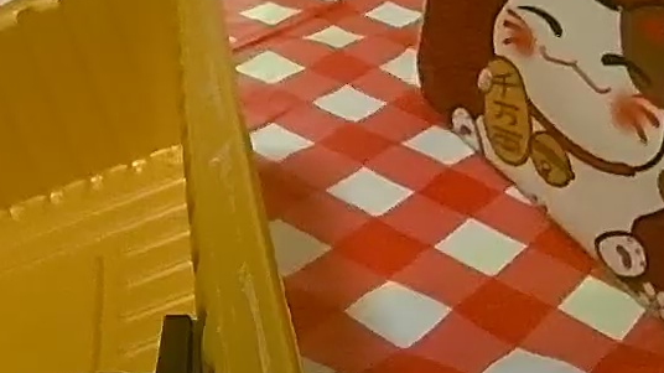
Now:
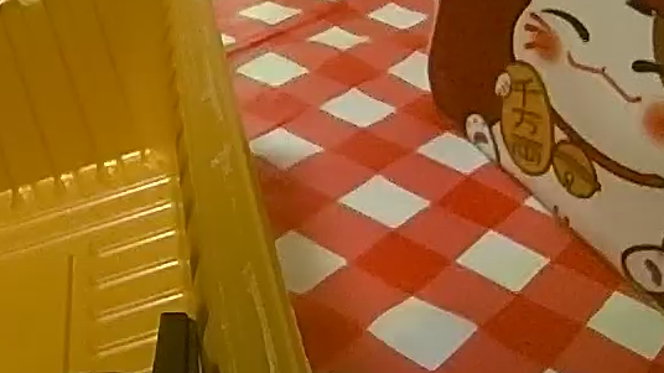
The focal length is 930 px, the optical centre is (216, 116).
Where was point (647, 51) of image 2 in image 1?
[614, 44]
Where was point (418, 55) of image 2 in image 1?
[409, 51]
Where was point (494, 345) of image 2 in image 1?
[467, 325]
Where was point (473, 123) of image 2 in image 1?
[459, 116]
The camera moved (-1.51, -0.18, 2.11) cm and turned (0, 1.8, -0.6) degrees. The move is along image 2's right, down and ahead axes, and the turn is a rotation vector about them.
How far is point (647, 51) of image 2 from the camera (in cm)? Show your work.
Match in image 1: (614, 44)
Lens distortion: too large to triangulate
Estimated depth ≈ 30.3 cm
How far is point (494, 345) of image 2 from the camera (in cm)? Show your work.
Match in image 1: (467, 325)
Lens distortion: too large to triangulate
Estimated depth ≈ 29.3 cm
